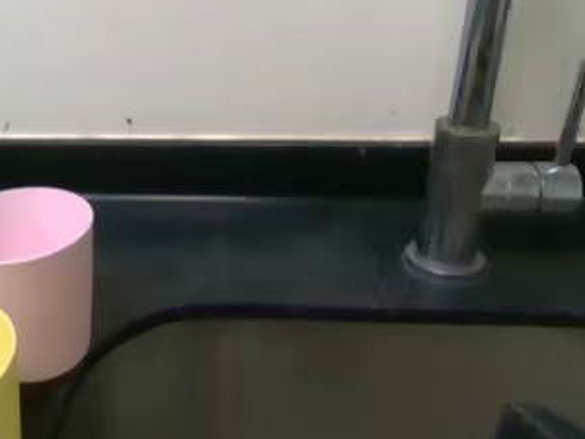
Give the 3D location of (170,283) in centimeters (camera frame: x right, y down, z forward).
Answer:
(-7.8, 4.1, 40.4)

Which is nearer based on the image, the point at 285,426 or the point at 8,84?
the point at 285,426

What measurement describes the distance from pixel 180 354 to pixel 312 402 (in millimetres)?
86

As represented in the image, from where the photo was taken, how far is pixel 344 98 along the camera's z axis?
1.622 ft

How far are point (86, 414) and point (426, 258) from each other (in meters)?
0.23

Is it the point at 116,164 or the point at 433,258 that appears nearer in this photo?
the point at 433,258

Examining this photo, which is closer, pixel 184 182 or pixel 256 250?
pixel 256 250

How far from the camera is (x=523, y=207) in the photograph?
0.42 m

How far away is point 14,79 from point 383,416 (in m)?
0.36

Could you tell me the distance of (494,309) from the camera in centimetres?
40.3

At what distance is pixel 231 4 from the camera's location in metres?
0.46

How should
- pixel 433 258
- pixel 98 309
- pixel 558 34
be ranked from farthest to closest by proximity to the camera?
pixel 558 34
pixel 433 258
pixel 98 309

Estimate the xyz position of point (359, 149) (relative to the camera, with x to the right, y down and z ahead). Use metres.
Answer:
(0.048, -0.053, 0.494)

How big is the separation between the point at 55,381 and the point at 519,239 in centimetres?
32.6

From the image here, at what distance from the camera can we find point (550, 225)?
0.49 metres

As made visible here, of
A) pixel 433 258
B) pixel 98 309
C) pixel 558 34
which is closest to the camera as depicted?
pixel 98 309

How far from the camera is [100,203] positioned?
1.619ft

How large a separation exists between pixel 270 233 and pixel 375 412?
5.49 inches

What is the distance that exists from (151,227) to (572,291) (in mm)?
277

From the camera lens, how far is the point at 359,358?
397 mm

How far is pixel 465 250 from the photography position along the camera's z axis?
429 mm

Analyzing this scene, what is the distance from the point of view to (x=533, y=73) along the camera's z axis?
0.50 meters

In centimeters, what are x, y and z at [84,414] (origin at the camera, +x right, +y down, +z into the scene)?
(-10.8, 10.2, 32.2)
